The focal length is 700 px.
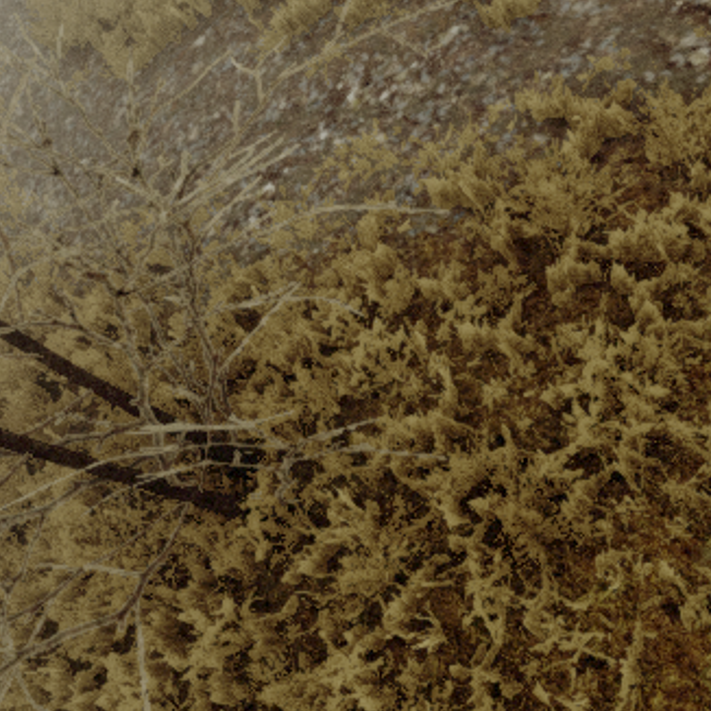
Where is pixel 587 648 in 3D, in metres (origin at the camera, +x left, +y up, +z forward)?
(-1.22, -1.57, 3.79)

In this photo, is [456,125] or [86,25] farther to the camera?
[86,25]

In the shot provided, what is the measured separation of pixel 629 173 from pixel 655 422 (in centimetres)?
201

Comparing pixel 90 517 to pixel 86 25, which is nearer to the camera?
pixel 90 517

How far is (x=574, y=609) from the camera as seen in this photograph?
4.28 metres

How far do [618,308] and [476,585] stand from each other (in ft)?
7.00

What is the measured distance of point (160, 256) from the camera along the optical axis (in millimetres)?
6994

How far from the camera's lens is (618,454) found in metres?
4.14

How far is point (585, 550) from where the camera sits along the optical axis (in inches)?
173

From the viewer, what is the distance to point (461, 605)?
449 centimetres

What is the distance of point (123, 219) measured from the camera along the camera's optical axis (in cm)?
802

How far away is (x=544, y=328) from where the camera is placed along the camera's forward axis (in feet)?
16.8

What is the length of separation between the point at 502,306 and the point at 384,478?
1.53m

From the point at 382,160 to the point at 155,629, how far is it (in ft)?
14.7

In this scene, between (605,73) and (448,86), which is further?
(448,86)

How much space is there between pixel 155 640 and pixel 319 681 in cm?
154

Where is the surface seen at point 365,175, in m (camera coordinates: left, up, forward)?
(-0.06, 1.62, 6.44)

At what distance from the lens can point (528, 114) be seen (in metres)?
5.95

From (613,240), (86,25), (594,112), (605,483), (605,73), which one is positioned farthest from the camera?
(86,25)

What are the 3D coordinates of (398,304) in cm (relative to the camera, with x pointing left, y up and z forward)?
(-31, 39, 555)

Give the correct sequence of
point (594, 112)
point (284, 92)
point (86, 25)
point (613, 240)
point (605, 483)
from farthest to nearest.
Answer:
point (86, 25), point (284, 92), point (594, 112), point (613, 240), point (605, 483)

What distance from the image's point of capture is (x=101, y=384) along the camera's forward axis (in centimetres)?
476

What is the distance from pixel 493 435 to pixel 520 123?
8.81 feet
